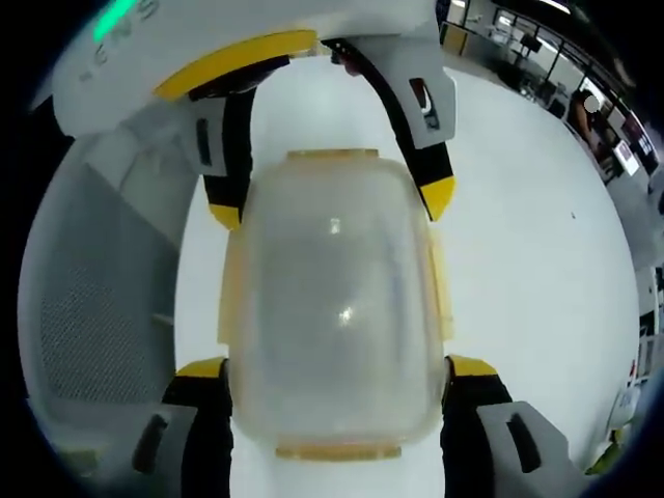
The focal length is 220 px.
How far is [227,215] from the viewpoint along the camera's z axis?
0.425 feet

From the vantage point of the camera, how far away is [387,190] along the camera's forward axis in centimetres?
16.7

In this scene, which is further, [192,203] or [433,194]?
[192,203]

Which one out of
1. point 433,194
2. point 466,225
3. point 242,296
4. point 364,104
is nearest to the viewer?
point 433,194

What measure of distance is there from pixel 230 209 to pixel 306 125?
0.19m

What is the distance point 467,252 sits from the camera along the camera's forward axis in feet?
0.61

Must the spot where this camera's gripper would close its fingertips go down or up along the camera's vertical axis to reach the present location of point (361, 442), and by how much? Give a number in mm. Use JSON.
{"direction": "down", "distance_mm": 59}

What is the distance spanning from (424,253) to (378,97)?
28.4 cm

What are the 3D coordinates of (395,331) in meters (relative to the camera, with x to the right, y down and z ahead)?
(0.039, 0.048, 0.132)

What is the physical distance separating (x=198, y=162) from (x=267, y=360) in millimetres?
124

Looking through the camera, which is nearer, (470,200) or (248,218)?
(248,218)

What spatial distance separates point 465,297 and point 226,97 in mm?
217

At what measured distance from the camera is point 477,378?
0.07m

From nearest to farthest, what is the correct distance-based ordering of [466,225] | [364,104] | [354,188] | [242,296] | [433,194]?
[433,194]
[242,296]
[354,188]
[466,225]
[364,104]

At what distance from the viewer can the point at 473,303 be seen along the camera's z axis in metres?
0.17

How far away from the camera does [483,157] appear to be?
0.24 meters

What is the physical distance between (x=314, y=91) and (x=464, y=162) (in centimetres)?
25.4

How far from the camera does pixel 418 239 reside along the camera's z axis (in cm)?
15.4

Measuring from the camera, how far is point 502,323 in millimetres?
159

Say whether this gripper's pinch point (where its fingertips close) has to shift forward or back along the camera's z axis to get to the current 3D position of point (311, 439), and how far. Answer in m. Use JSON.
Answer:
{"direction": "back", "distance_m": 0.028}

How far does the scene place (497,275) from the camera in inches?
6.93

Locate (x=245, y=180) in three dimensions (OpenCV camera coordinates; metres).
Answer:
(-0.053, -0.045, 0.117)

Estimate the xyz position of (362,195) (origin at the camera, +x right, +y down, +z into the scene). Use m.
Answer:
(0.021, -0.047, 0.166)

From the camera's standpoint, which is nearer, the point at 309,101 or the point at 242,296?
the point at 242,296

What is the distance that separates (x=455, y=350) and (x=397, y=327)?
72 mm

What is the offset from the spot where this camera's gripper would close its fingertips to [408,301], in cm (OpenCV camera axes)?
(3.7, -2.5, 1.2)

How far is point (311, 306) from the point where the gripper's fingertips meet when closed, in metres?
0.04
